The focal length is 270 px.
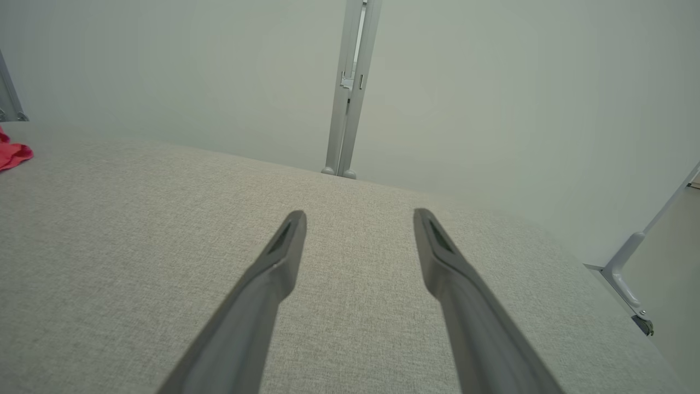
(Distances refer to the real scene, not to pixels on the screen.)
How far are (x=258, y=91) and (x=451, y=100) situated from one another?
50.8cm

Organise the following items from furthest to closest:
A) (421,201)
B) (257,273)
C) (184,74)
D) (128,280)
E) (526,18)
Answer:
1. (184,74)
2. (526,18)
3. (421,201)
4. (128,280)
5. (257,273)

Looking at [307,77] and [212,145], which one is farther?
[212,145]

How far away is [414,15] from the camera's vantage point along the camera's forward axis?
61.3 centimetres

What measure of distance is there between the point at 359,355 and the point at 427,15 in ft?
2.28

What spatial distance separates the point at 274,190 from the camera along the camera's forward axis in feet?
1.24

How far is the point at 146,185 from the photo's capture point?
33.4 centimetres

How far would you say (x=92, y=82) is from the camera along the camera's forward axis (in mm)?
732

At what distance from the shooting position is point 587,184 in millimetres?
762

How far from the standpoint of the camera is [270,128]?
0.76 m

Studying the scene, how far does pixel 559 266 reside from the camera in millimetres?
365

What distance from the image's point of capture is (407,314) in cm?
24.1

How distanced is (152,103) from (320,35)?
517 mm

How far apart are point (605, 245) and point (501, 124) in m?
0.57

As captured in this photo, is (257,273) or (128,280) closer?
(257,273)

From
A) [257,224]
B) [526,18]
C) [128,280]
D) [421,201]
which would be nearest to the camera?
[128,280]

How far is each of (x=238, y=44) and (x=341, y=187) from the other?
0.51 meters

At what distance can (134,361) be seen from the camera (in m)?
0.17

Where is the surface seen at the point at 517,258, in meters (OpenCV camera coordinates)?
(0.223, 0.083, 0.354)

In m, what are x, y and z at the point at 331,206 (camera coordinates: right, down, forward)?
(-0.025, 0.014, 0.370)

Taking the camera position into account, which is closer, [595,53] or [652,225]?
[595,53]

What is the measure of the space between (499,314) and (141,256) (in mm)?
286

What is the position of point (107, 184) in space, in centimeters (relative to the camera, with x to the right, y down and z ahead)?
(-29.6, -1.4, 32.0)
